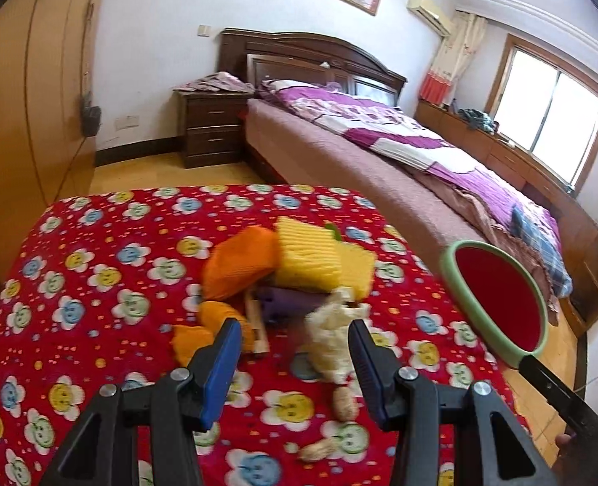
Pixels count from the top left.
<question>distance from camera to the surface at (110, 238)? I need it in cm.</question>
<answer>25.6</answer>
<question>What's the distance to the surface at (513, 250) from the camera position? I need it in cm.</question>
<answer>60.1</answer>
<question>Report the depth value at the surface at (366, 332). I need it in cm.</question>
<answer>10.3</answer>
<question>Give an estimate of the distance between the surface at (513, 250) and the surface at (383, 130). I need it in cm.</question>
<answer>108.4</answer>
